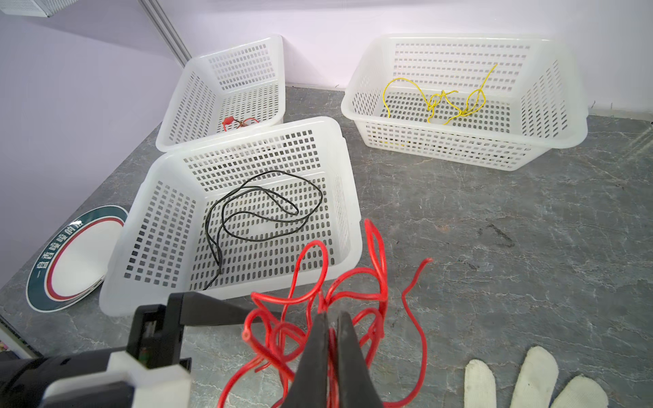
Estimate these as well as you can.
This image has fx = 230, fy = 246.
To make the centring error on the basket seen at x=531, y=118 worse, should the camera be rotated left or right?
left
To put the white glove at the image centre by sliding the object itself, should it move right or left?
left
